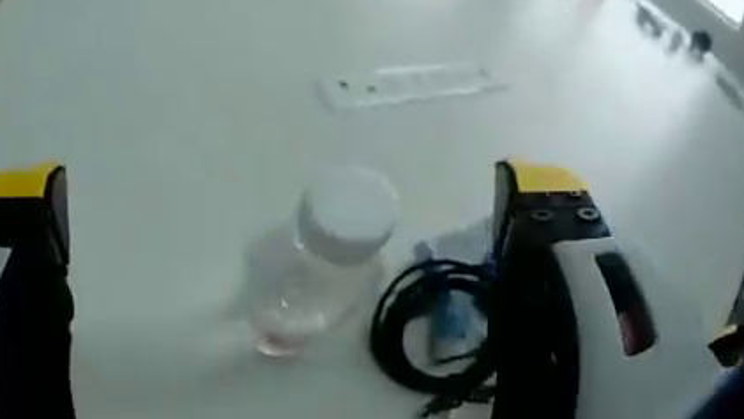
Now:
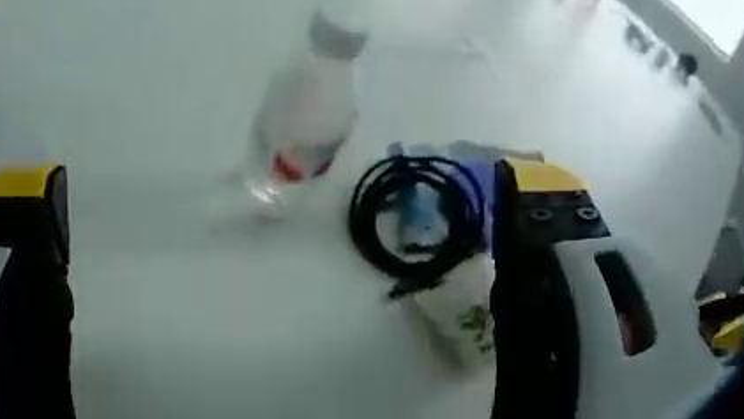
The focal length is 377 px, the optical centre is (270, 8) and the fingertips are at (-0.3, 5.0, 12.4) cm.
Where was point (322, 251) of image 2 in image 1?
[343, 379]
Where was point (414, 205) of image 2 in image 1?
[448, 313]
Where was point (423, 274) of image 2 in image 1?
[459, 386]
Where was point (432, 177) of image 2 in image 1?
[467, 279]
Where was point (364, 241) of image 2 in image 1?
[390, 361]
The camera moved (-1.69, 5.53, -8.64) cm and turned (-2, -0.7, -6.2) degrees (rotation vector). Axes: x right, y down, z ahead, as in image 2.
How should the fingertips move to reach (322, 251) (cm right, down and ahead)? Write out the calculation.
Match in image 1: (343, 379)
Lens distortion: too large to triangulate
Depth ~ 24.3 cm
Right of the camera ~ 4.0 cm
Down from the camera ~ 18.6 cm
From the fingertips = (right, down, depth) - fingertips = (4.0, 18.6, 24.3) - (-0.3, 5.0, 12.4) = (4.3, 13.6, 11.9) cm
Would closing now pinch that exact spot? no
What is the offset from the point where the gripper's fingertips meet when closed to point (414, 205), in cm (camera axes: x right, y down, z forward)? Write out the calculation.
Match in image 1: (448, 313)
Lens distortion: too large to triangulate
Depth ~ 27.3 cm
Right of the camera ~ 12.3 cm
Down from the camera ~ 16.8 cm
From the fingertips = (right, down, depth) - fingertips = (12.3, 16.8, 27.3) - (-0.3, 5.0, 12.4) = (12.6, 11.8, 14.9) cm
Would closing now pinch that exact spot? no
